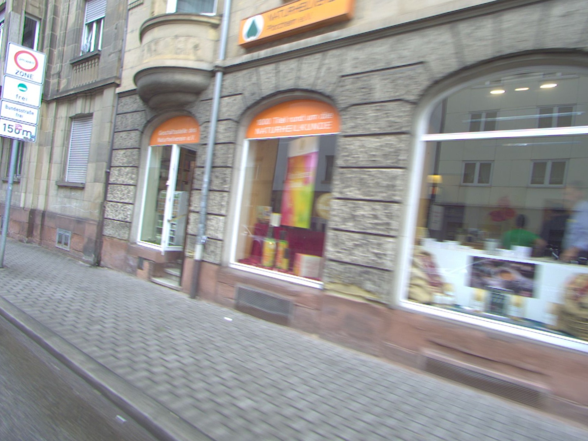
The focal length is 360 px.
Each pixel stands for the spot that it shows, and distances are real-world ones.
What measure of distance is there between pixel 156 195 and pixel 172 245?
1252 millimetres

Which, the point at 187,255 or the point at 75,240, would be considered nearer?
the point at 187,255

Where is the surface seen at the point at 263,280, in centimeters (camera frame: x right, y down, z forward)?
(-45, 86, 538)

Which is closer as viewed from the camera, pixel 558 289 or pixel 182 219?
pixel 558 289

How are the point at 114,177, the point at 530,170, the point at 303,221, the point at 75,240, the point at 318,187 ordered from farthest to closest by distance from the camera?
the point at 318,187
the point at 75,240
the point at 114,177
the point at 530,170
the point at 303,221

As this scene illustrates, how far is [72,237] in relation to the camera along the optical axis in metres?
9.25

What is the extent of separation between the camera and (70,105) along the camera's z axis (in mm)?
10138

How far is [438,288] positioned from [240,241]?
11.0ft

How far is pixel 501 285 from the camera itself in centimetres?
411

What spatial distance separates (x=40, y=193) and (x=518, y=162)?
12.5m

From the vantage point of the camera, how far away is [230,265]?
602 cm

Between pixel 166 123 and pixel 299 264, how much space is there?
4290 millimetres

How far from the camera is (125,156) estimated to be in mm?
8003

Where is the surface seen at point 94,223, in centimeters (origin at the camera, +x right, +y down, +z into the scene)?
(-459, 7, 843)

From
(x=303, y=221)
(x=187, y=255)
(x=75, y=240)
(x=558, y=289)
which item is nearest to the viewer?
(x=558, y=289)

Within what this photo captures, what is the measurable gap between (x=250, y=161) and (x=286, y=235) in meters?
1.39

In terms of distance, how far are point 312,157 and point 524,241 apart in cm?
329

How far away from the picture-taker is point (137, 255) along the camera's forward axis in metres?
7.44

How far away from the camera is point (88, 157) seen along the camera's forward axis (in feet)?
29.9

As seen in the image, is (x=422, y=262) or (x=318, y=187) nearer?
(x=422, y=262)

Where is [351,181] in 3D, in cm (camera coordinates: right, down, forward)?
(72, -47, 454)

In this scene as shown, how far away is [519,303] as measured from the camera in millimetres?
3809

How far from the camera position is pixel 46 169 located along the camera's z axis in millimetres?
10552
